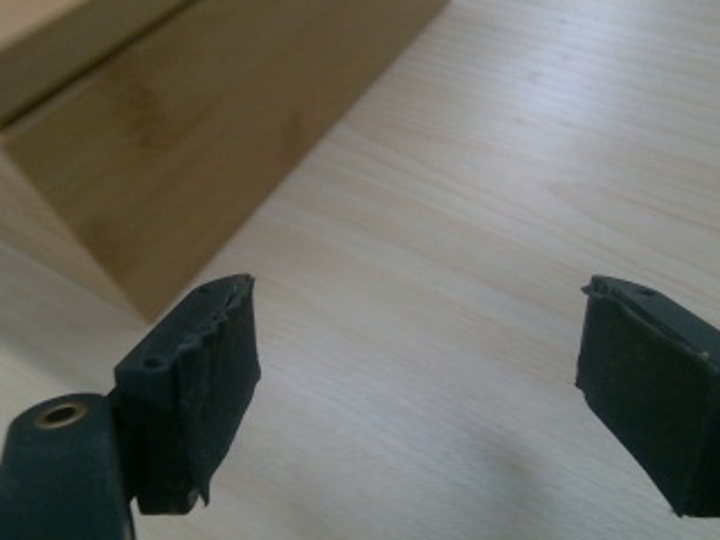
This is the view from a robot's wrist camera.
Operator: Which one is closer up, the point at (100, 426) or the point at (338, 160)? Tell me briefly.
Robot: The nearer one is the point at (100, 426).
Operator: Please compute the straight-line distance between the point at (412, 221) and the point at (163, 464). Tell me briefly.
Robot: Just about 127 mm.
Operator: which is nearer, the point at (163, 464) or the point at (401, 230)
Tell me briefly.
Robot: That's the point at (163, 464).
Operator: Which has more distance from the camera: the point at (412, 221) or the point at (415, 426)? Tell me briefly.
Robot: That would be the point at (412, 221).
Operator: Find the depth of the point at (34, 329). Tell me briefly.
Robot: I'd estimate 157 mm.
